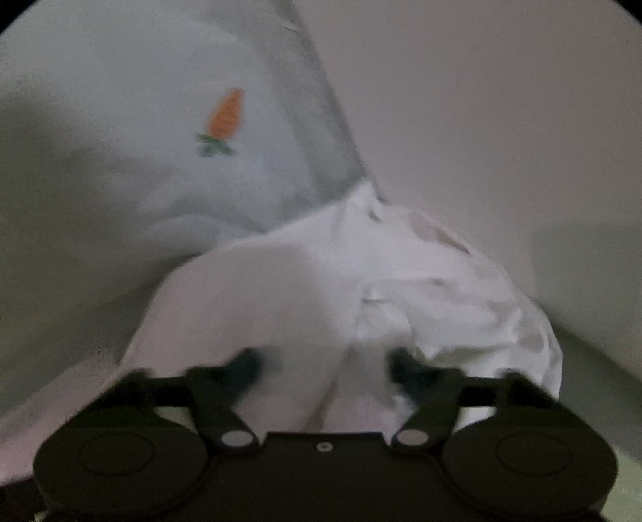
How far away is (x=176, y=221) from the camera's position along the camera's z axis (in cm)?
24.6

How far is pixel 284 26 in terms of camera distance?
0.16 metres

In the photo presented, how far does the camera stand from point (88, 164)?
175 millimetres

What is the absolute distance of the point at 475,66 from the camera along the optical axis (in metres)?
0.11

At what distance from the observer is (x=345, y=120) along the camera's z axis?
21.0cm

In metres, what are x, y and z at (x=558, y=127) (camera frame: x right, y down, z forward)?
(0.112, -0.074, 0.098)

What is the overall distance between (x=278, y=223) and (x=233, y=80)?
0.13m

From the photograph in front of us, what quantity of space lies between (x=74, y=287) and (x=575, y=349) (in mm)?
449

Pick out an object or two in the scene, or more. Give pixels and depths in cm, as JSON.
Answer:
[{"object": "wall", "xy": [481, 100], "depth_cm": 12.4}]

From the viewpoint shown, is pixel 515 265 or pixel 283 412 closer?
pixel 283 412

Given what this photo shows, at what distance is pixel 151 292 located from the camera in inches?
11.24

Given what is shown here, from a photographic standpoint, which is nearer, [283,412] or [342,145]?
[283,412]

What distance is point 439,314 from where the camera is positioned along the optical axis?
0.615 ft

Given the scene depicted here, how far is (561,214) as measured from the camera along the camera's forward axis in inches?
4.97

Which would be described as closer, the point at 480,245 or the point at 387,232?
the point at 480,245

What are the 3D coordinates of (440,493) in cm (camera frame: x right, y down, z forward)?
(1.9, 3.7, 3.9)

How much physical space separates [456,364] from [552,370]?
0.08m

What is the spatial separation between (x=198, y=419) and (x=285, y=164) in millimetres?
216
